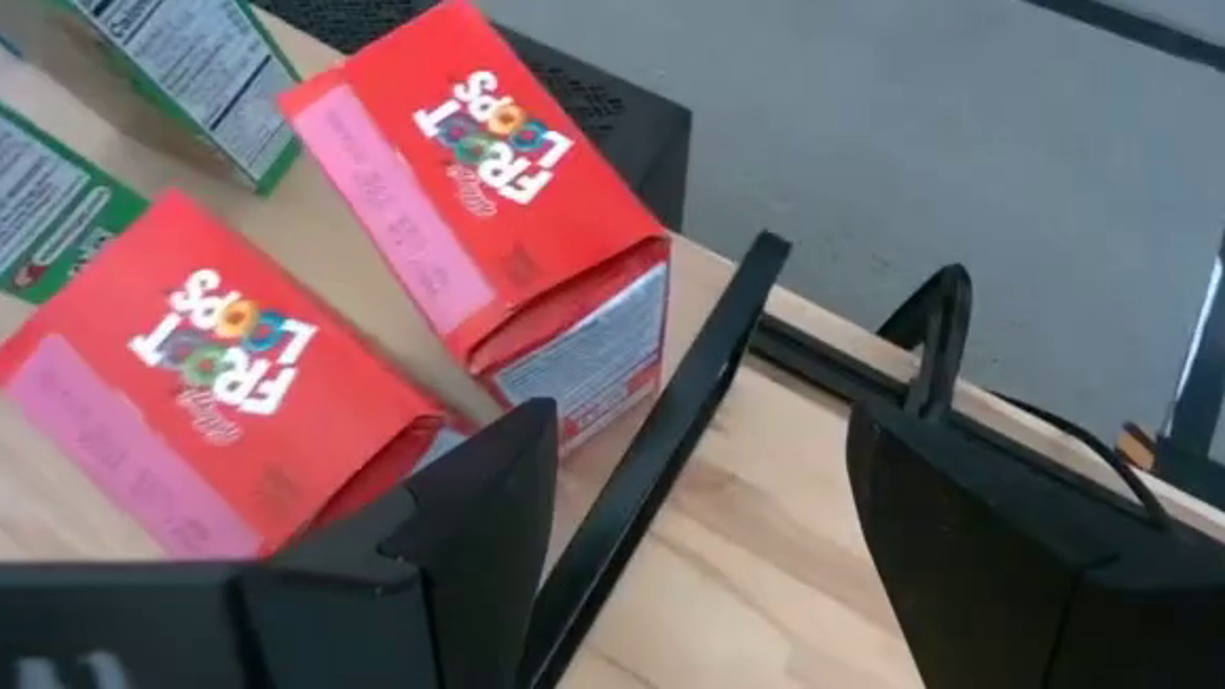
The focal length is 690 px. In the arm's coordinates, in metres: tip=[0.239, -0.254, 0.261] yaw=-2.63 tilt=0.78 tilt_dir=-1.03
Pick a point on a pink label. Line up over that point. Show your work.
Pink label: at (75, 406)
Going straight down, the gripper lands at: (672, 559)
Offset right in the picture ~ -0.097 m
Offset up in the picture ~ 0.002 m
Picture right, in the arm's axes = (cos(yaw), sin(yaw)) = (cos(-2.63), sin(-2.63)) = (-0.872, -0.490)
Picture up, in the arm's axes = (-sin(yaw), cos(yaw)) = (0.490, -0.872)
Move = offset right * picture right + offset up * picture up = -0.097 * (-0.872, -0.490) + 0.002 * (0.490, -0.872) = (0.086, 0.046) m
Goal = tip + move = (0.239, -0.254) + (0.086, 0.046) = (0.325, -0.208) m
Length of the move = sqrt(0.086**2 + 0.046**2) = 0.098 m
Lined up before moving (within 0.02 m)? 0.098 >= 0.02, so no
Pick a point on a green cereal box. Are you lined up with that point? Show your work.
Green cereal box: at (113, 3)
Going straight down, the gripper lands at: (672, 559)
Offset right in the picture ~ -0.150 m
Offset up in the picture ~ 0.119 m
Picture right, in the arm's axes = (cos(yaw), sin(yaw)) = (cos(-2.63), sin(-2.63)) = (-0.872, -0.490)
Picture up, in the arm's axes = (-sin(yaw), cos(yaw)) = (0.490, -0.872)
Move = offset right * picture right + offset up * picture up = -0.150 * (-0.872, -0.490) + 0.119 * (0.490, -0.872) = (0.189, -0.030) m
Goal = tip + move = (0.239, -0.254) + (0.189, -0.030) = (0.428, -0.284) m
Length of the move = sqrt(0.189**2 + (-0.030)**2) = 0.191 m
Lined up (within 0.02 m)? 0.191 >= 0.02, so no
